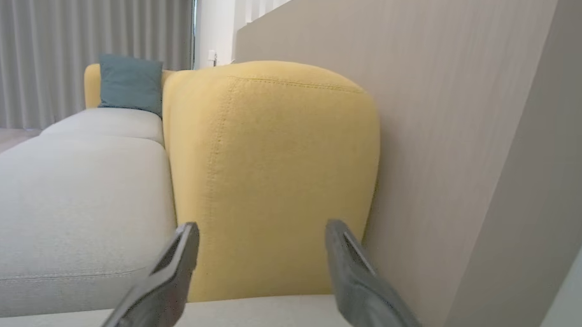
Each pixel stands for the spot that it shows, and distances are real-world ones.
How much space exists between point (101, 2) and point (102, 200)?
321.2cm

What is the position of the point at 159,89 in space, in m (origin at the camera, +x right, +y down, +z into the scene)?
(-1.072, -0.605, 2.556)

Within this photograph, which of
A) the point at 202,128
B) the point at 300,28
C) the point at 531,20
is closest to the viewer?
the point at 531,20

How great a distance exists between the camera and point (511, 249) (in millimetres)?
425

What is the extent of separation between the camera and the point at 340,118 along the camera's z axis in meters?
0.479

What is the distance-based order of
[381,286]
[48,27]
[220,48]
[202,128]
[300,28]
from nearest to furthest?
1. [381,286]
2. [202,128]
3. [300,28]
4. [220,48]
5. [48,27]

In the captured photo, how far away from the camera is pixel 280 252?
483mm

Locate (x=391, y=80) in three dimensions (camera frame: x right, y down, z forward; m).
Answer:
(0.166, -0.137, 0.567)

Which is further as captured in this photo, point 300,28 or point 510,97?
point 300,28

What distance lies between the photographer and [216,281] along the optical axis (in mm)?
478

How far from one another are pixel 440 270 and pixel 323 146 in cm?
23.8

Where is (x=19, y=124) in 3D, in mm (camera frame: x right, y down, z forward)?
(-2708, -413, 2902)

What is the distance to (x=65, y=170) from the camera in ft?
2.561

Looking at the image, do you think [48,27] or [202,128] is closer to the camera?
[202,128]

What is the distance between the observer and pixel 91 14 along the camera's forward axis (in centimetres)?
300.7

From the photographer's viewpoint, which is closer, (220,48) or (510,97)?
(510,97)

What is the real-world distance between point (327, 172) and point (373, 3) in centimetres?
35.0

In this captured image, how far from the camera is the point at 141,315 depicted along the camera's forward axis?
6.5 cm

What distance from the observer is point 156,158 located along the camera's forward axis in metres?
1.137

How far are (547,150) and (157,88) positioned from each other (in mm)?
2612

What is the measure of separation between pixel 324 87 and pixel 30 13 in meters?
3.613

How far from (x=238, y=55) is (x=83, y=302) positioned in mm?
1413

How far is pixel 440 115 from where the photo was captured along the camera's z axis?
464mm
